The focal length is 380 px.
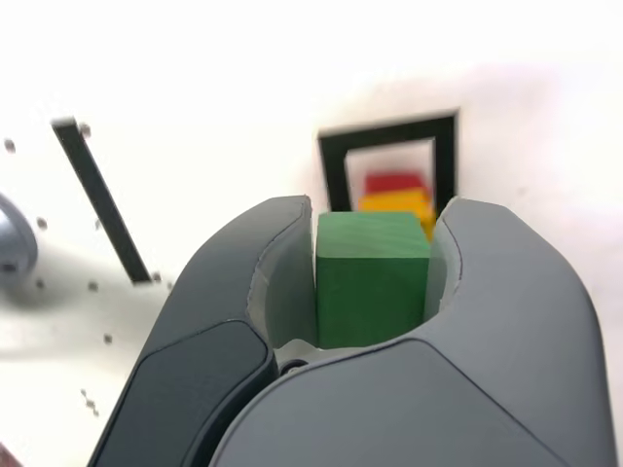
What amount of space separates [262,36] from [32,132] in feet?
0.615

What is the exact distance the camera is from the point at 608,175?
0.894 feet

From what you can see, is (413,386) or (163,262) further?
(163,262)

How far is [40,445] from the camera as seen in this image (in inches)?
19.29

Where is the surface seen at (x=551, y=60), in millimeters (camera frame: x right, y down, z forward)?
(154, -110, 238)

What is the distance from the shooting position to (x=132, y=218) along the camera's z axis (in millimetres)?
312

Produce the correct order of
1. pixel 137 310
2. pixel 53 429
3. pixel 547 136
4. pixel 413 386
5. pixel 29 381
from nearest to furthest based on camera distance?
pixel 413 386 → pixel 547 136 → pixel 137 310 → pixel 29 381 → pixel 53 429

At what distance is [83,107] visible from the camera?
269 mm

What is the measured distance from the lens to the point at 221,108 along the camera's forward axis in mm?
264

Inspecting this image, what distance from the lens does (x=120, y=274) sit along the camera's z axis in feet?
1.122

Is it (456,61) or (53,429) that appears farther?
(53,429)

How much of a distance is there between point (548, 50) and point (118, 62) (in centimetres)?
27.8

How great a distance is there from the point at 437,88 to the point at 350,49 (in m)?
0.063

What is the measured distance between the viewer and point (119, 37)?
0.245m

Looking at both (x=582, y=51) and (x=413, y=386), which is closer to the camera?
(x=413, y=386)

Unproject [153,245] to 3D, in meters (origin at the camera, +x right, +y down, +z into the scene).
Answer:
(-0.133, 0.010, 0.324)

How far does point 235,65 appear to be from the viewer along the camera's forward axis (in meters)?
0.250

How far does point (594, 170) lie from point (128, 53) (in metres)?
0.334

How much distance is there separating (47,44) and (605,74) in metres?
0.364

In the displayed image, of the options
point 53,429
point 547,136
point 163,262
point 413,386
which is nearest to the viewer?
point 413,386

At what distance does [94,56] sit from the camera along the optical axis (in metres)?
0.252

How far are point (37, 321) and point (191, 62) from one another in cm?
30.8

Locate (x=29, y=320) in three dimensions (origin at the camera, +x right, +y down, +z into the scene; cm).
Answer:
(-28.0, 8.7, 37.8)
